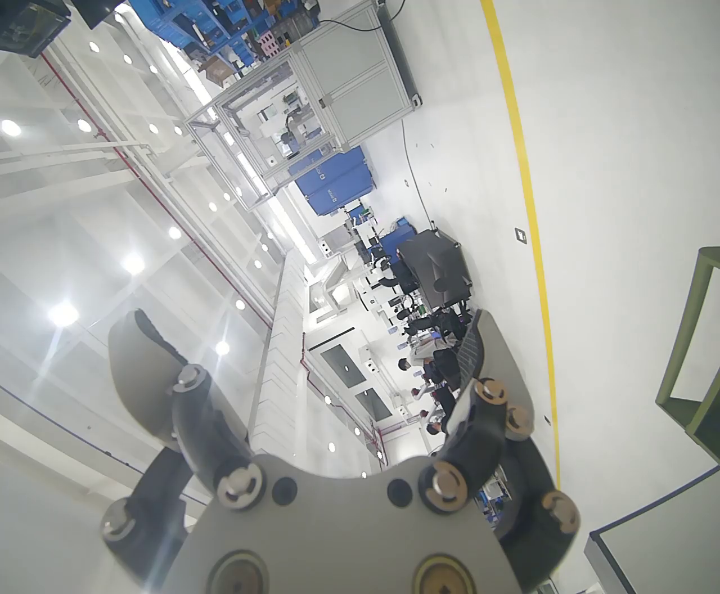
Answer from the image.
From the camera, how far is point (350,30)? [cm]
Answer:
Roughly 184.5cm from the viewpoint.
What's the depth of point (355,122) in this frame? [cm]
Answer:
About 213.6cm.
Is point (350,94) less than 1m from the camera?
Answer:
No
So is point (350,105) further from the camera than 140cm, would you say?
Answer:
Yes
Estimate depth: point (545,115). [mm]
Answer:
Depth: 1003mm.
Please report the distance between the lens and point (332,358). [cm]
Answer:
840.8cm or so.
